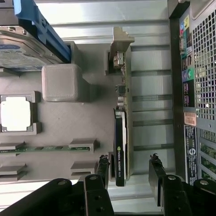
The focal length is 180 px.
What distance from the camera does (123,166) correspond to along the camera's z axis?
202 millimetres

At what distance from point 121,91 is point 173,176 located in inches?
4.69

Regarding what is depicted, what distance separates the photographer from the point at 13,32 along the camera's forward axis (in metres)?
0.14

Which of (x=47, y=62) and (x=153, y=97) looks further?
(x=153, y=97)

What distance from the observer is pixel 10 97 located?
26.6 cm

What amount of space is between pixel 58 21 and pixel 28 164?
0.23 m

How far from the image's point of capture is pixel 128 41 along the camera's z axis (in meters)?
0.16

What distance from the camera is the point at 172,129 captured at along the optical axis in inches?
10.92

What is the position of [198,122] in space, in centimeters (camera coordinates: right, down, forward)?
(11.4, 1.8, 21.4)

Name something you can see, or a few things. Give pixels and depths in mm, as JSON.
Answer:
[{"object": "gpu", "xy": [120, 149], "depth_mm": 201}, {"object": "tray", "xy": [59, 126], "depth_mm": 279}]

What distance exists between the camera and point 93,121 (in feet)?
0.91

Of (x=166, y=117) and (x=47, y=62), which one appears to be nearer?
(x=47, y=62)

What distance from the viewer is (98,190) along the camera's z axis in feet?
0.29

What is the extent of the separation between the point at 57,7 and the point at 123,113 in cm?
20.6

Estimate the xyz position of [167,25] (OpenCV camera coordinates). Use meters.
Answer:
(0.094, -0.131, 0.274)

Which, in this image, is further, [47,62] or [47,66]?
[47,62]

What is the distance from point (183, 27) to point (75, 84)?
0.19m

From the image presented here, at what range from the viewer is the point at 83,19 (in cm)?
28.0
